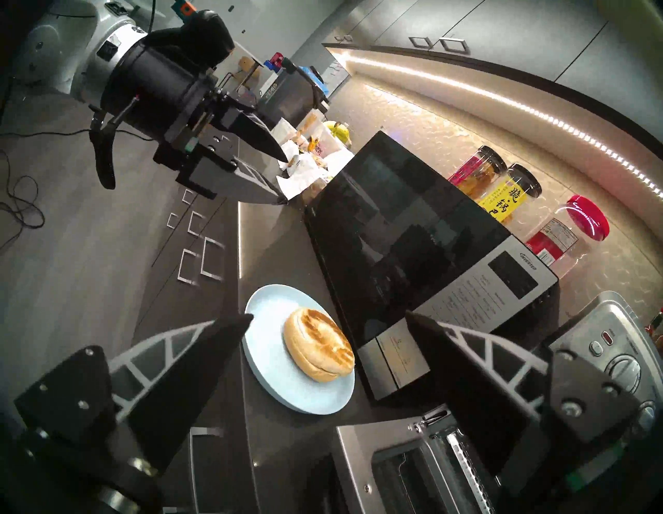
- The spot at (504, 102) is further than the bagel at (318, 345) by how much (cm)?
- Just about 35.9 cm.
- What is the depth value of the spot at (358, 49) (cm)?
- That's 119.0 cm.
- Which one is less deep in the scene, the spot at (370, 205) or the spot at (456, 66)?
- It's the spot at (370, 205).
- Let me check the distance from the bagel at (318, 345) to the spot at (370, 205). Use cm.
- 32.5 cm or so.
